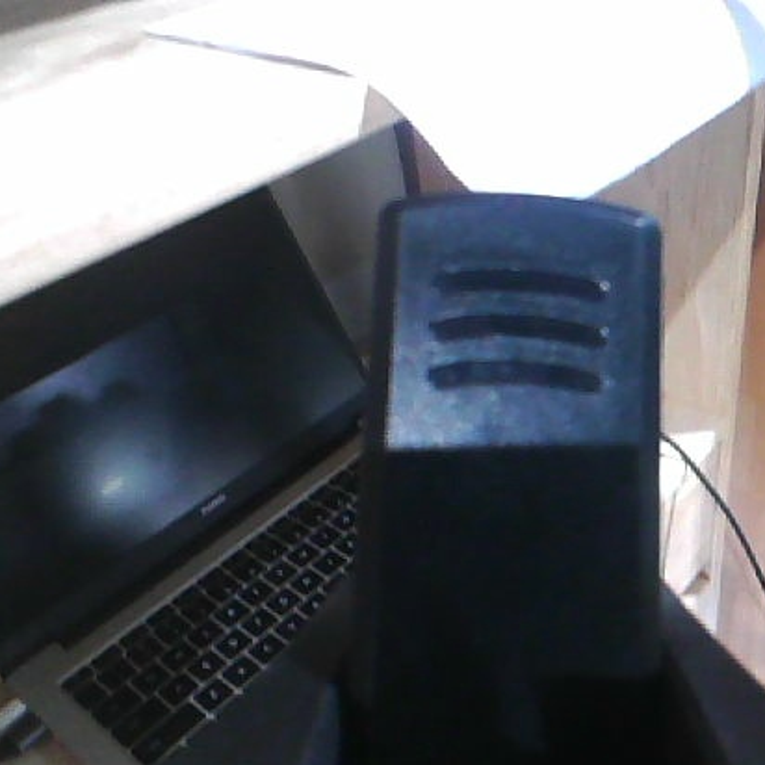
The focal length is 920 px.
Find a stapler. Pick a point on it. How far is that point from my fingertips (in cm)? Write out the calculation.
Where the fingertips would meet: pixel (497, 633), depth ≈ 12.0 cm
Stapler: pixel (513, 372), depth ≈ 9.6 cm
Ahead = object depth - fingertip depth = 9.6 - 12.0 = -2.4 cm
Right of the fingertips ≈ 0.2 cm
Down from the fingertips ≈ -3.3 cm
Straight-line distance = sqrt(ahead^2 + right^2 + down^2) = sqrt((-2.4)^2 + 0.2^2 + (-3.3)^2) = 4.1 cm
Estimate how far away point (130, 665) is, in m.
0.535
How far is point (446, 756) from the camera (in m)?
0.079
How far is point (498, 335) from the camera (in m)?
0.097
